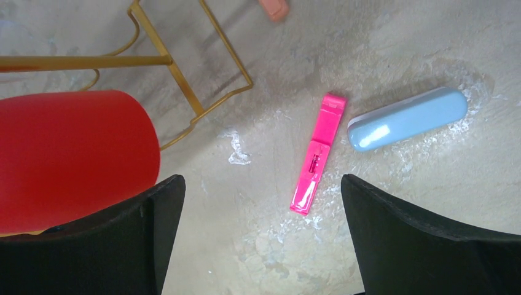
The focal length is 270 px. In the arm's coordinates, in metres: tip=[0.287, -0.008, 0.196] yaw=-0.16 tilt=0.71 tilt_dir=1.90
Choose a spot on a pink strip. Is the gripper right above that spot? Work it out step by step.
Pink strip: pixel (333, 102)
Spot straight below the gripper: (322, 125)
Offset right in the picture ≈ 0.011 m
Offset up in the picture ≈ 0.026 m
Picture right, in the arm's axes = (cos(yaw), sin(yaw)) = (cos(-0.16), sin(-0.16)) = (0.987, -0.159)
Picture up, in the arm's axes = (-sin(yaw), cos(yaw)) = (0.159, 0.987)
Move = offset right · picture right + offset up · picture up = 0.011 · (0.987, -0.159) + 0.026 · (0.159, 0.987) = (0.015, 0.024) m
New position = tip + move = (0.287, -0.008) + (0.015, 0.024) = (0.302, 0.016) m
Distance to move = √(0.015² + 0.024²) = 0.028 m
Lined up (within 0.02 m)? 0.028 ≥ 0.02, so no
